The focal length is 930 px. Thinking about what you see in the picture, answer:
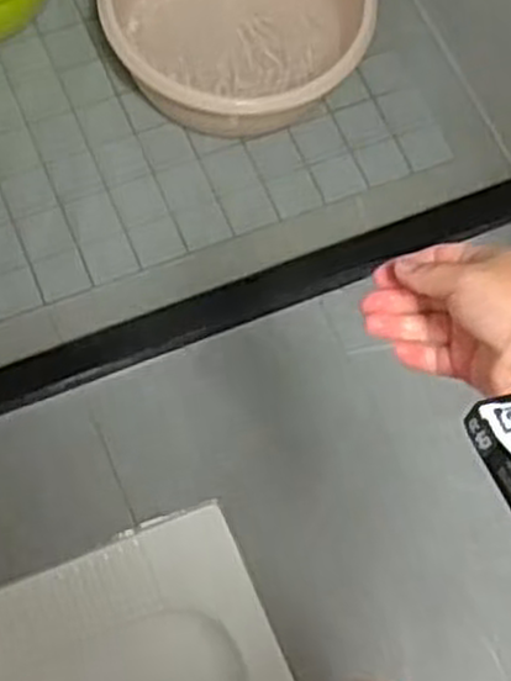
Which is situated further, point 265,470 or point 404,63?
point 404,63

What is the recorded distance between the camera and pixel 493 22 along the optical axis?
1.493 metres

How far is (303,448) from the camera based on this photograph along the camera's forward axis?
1.367 m

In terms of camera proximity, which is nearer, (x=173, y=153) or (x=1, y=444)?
(x=1, y=444)

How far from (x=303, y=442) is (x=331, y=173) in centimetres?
45.9

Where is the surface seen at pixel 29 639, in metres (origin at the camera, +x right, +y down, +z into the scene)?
(-0.322, 0.426, 1.280)

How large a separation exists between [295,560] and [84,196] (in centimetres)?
65.3

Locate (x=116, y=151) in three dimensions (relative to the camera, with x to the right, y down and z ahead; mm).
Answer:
(-225, -303, 1514)

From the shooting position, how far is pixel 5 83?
5.071 ft

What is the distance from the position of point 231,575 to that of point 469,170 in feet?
2.457

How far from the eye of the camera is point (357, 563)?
1314 mm

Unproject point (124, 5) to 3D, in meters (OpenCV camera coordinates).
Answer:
(-0.220, -0.553, 1.579)

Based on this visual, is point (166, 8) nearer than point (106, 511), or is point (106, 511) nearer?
point (106, 511)

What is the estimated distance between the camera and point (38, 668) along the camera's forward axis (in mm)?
1280

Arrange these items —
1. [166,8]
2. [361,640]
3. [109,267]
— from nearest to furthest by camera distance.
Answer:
[361,640]
[109,267]
[166,8]

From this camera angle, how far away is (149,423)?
1364 mm

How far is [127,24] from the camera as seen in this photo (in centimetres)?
158.3

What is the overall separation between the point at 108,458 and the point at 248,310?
310mm

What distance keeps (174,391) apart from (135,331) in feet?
0.370

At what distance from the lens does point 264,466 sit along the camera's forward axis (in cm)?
135.9

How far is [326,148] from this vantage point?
1.571 meters

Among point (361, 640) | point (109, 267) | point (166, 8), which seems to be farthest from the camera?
point (166, 8)

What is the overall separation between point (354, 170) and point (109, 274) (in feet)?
1.444
